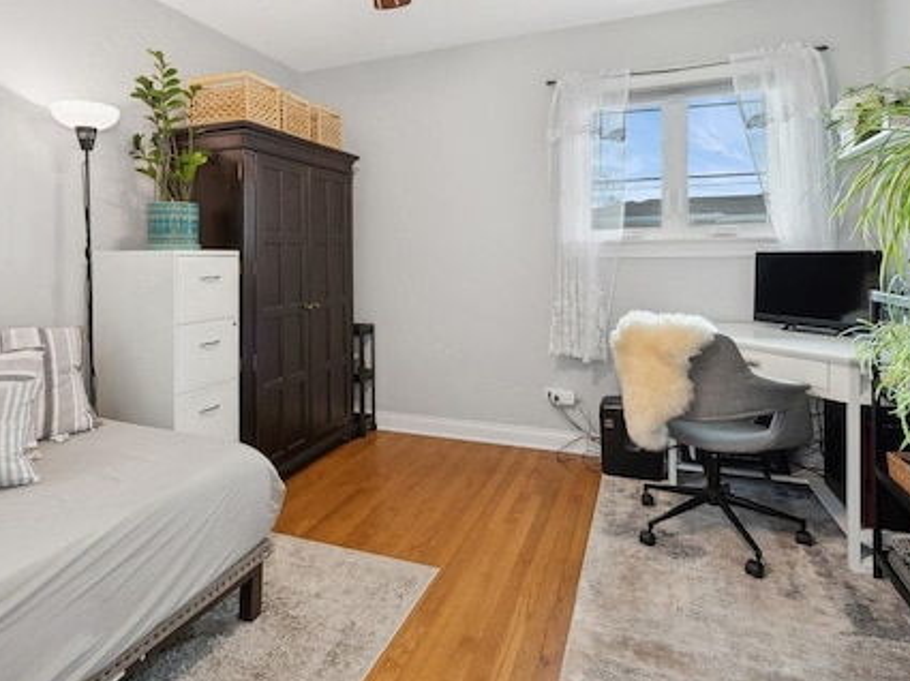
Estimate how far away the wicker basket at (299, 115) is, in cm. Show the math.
Endpoints: (283, 91), (313, 139)
Actual span ~ 33.2 cm
Span in the image = sqrt((313 - 283)**2 + (139 - 91)**2) = 57 px
Focal length ~ 530 px
Depth = focal length * actual span / span in the image = 530 * 33.2 / 57 = 308.7 cm
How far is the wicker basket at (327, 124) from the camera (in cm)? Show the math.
Endpoints: (327, 107), (327, 146)
Actual span ~ 25.2 cm
Span in the image = 146 - 107 = 39 px
Depth = focal length * actual span / span in the image = 530 * 25.2 / 39 = 342.5 cm
